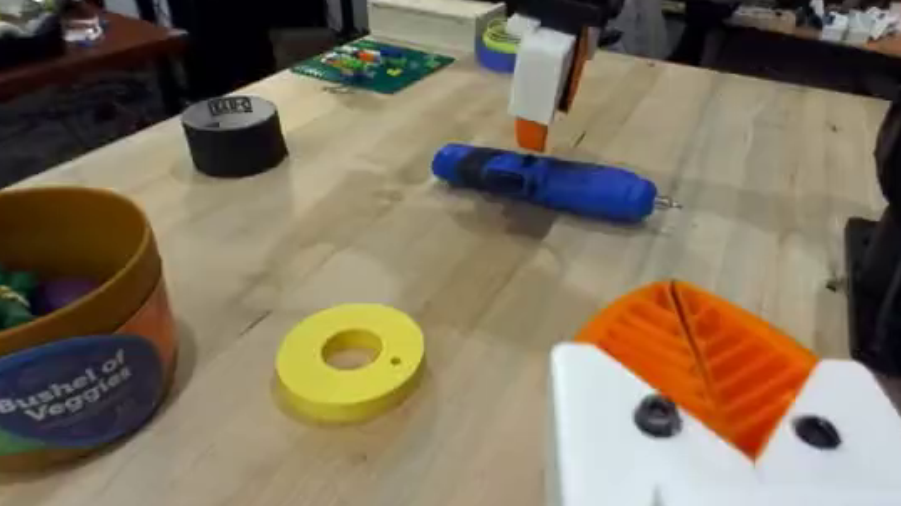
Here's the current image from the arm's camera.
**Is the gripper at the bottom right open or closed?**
The gripper looks closed.

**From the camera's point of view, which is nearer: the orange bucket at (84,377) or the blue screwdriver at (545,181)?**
The orange bucket

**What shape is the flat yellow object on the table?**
A round ring

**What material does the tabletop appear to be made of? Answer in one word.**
Wood

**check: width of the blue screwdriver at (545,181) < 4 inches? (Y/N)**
Y

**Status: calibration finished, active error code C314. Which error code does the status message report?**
The status message reports error code C314.

